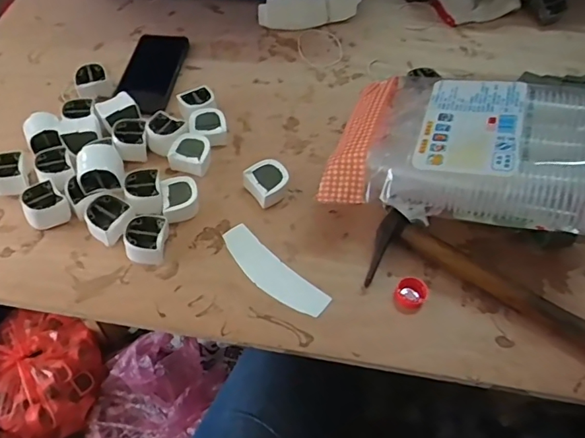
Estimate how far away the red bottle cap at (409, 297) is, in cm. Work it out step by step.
Endpoints: (410, 276), (410, 312)
Physical size ≈ 3.7 cm
Size in pixels = 312 - 276 = 36 px
Focal length ≈ 490 px
Depth = focal length × physical size / size in pixels = 490 × 3.7 / 36 = 50.4 cm
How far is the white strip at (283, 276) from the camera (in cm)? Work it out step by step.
Endpoints: (224, 233), (320, 314)
Physical size ≈ 13.6 cm
Size in pixels = √((320 - 224)² + (314 - 233)²) = 126 px
Depth = focal length × physical size / size in pixels = 490 × 13.6 / 126 = 52.9 cm
